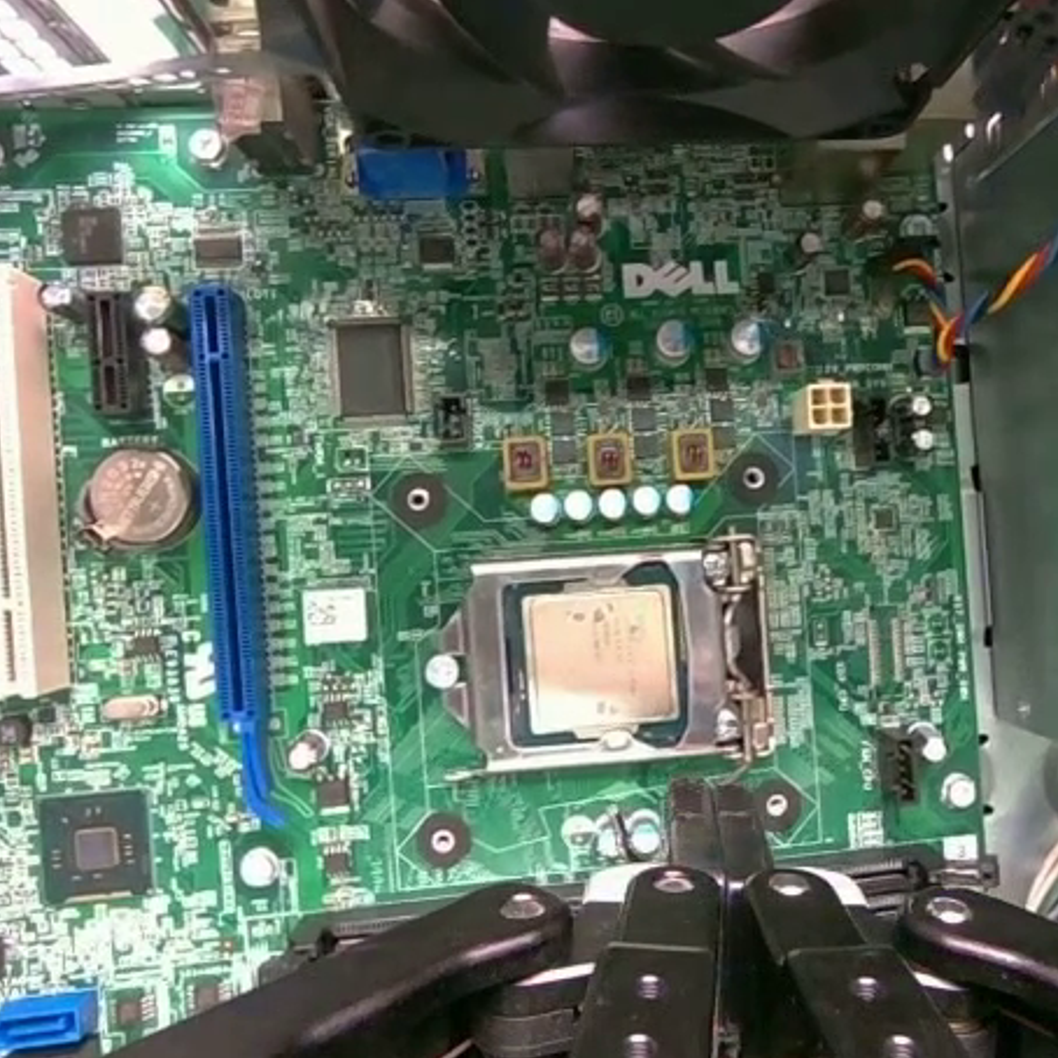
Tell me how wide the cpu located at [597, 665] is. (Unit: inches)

1.3

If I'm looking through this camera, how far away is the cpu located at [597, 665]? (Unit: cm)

20.2

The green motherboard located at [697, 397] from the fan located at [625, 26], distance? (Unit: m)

0.097

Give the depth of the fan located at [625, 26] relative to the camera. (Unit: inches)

4.9

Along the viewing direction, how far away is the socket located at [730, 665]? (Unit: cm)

20.9

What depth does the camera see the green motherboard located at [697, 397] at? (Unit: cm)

21.2

